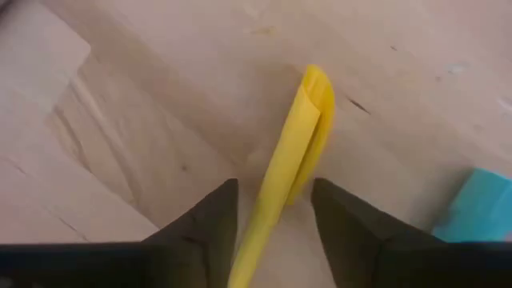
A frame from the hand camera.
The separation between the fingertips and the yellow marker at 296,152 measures 3 cm.
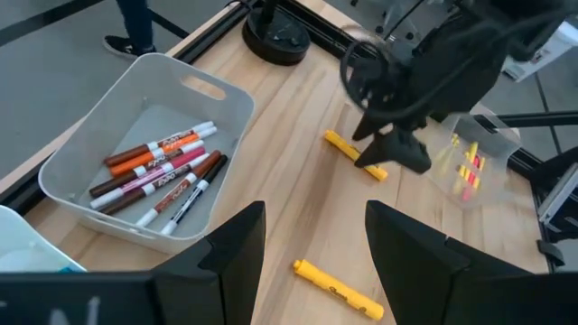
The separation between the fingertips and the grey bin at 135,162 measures 29 cm.
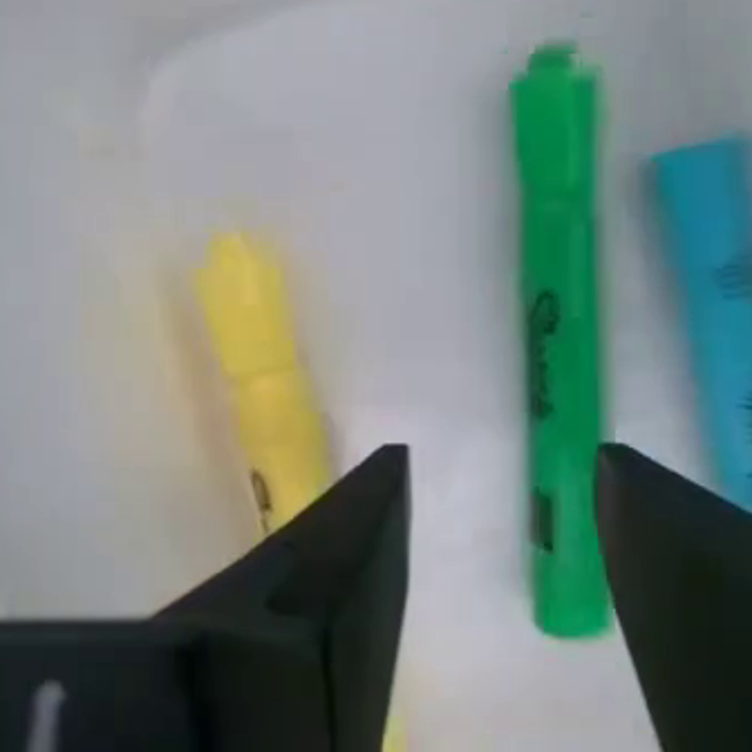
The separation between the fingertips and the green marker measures 4 cm.
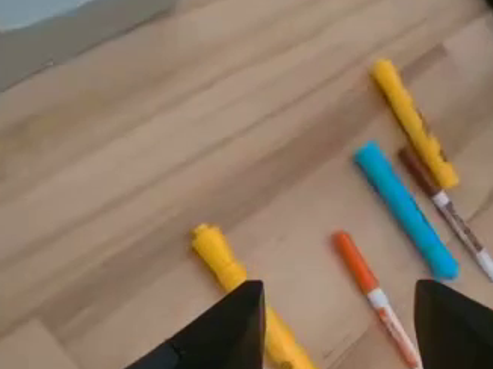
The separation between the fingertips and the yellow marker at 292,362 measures 19 cm.
